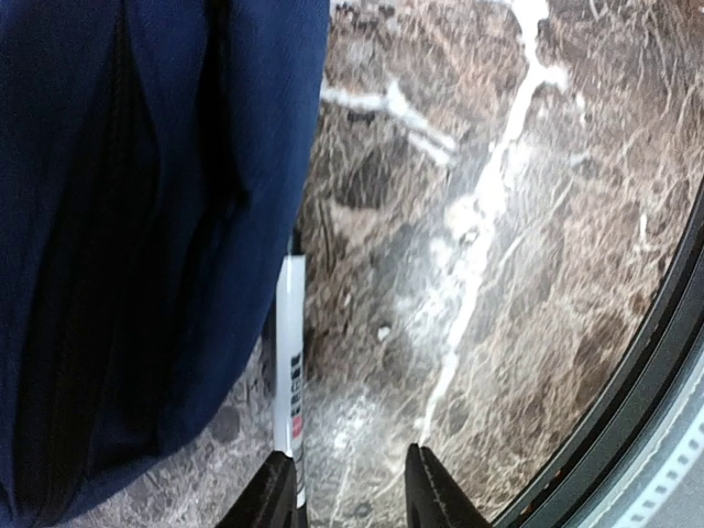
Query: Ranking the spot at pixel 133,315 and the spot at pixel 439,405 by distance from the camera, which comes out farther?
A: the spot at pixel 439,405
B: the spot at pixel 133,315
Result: A
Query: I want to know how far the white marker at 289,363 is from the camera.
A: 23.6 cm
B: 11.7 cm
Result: B
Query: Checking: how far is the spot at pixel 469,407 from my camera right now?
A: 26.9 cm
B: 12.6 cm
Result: B
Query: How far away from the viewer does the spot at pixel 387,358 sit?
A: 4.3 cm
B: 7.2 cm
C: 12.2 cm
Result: C
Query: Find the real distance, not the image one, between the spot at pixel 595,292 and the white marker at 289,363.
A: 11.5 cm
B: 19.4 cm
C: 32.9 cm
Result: A
